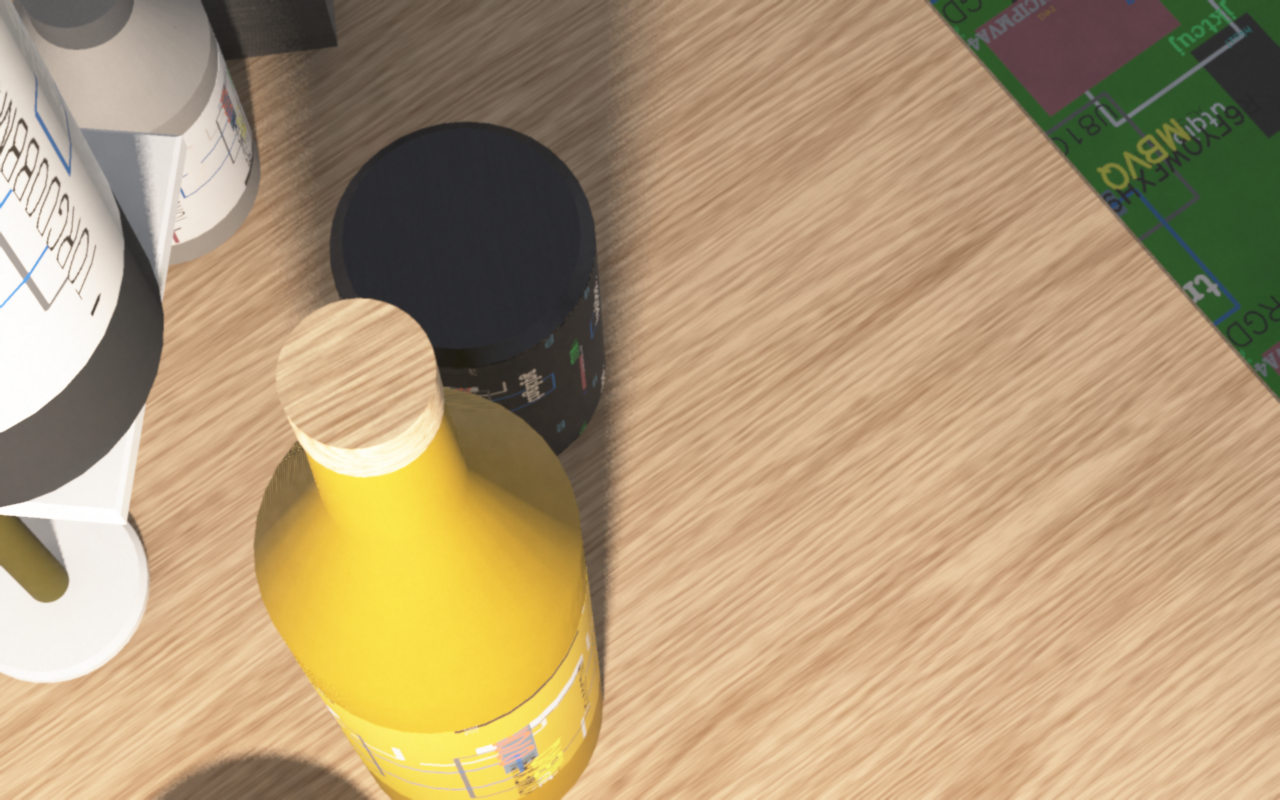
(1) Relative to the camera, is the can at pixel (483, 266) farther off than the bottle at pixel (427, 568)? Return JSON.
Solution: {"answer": true}
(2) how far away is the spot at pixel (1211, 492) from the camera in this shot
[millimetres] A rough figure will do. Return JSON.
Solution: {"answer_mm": 757}
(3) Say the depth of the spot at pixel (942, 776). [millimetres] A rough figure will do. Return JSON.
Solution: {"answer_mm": 729}
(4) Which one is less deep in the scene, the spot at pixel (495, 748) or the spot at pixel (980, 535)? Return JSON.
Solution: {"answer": "spot at pixel (495, 748)"}
